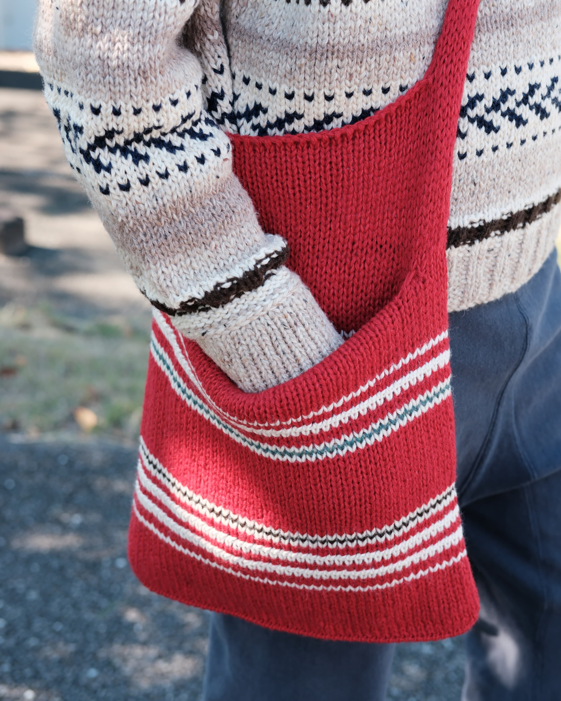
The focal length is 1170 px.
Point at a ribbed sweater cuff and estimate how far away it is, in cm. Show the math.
Location: (265, 333)
Edges: (185, 335), (332, 325)
Size in pixels = sqrt((332 - 185)**2 + (335 - 325)**2) = 147 px
Physical size ~ 11.0 cm
Distance from the camera = focal length * physical size / size in pixels = 1170 * 11.0 / 147 = 87.6 cm
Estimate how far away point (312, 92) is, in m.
0.85
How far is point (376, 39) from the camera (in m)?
0.84
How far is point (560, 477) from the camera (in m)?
1.08
